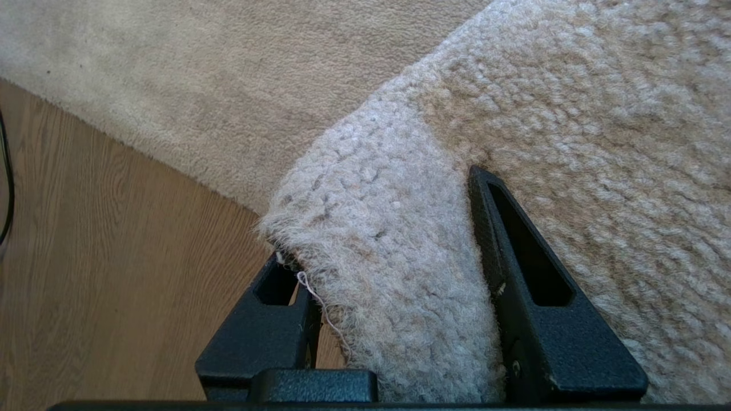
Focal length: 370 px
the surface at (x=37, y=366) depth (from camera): 46.6 cm.
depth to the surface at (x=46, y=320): 46.1 cm.
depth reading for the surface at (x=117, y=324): 41.3 cm.
